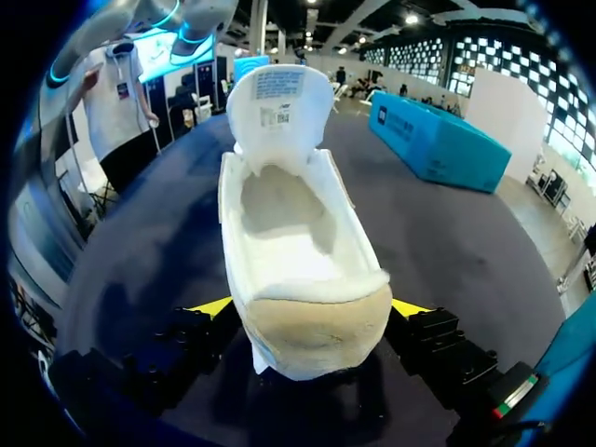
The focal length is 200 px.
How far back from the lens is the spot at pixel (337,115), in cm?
68.8 cm
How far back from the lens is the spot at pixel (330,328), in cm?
6.1 cm
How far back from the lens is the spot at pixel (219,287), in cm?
16.9 cm
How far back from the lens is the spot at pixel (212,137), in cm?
47.0 cm
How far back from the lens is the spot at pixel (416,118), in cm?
32.2 cm
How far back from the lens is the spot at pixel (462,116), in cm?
438.3 cm
